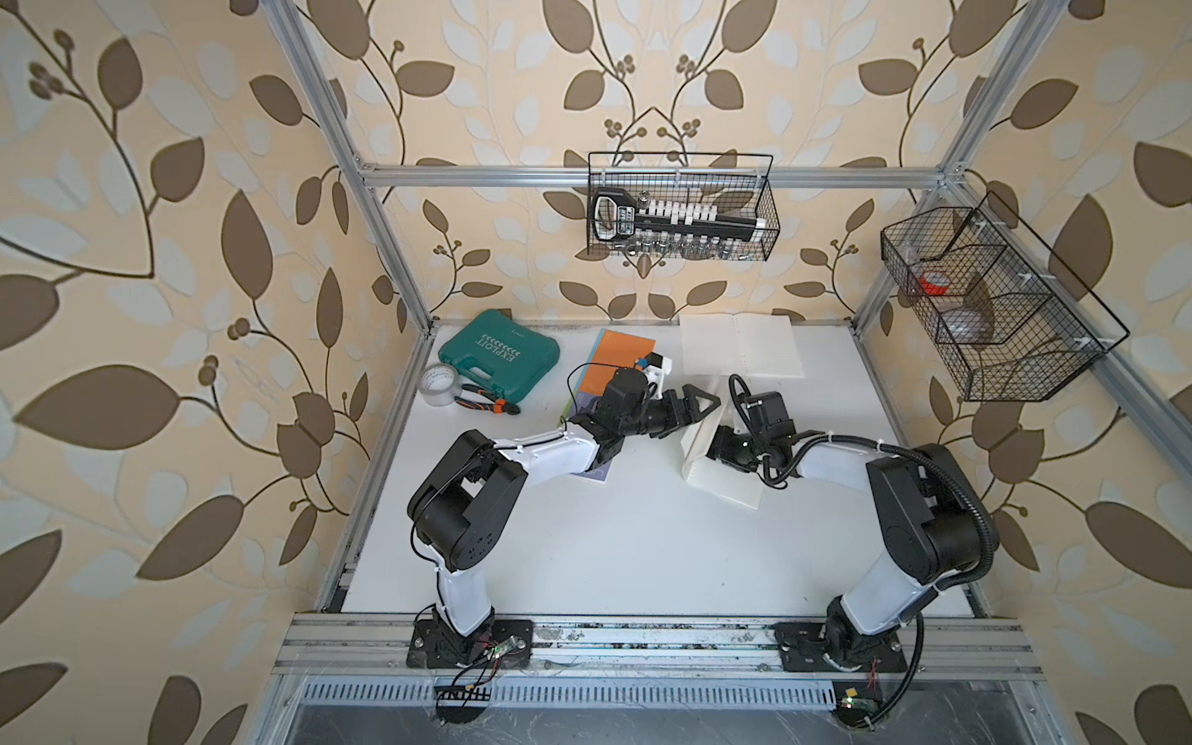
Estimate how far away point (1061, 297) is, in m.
0.689
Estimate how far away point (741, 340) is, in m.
1.200
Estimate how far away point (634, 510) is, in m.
0.917
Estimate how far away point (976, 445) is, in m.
0.879
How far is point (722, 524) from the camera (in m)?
0.895
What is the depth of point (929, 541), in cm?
46.9
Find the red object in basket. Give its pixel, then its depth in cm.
(932, 282), 82.5 cm
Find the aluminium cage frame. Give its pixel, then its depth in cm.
(1140, 391), 57.4 cm
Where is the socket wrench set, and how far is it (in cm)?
(641, 226), 87.3 cm
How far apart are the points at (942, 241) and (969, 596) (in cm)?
65.3
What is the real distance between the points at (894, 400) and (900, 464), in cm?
73.1
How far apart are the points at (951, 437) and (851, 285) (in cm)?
42.9
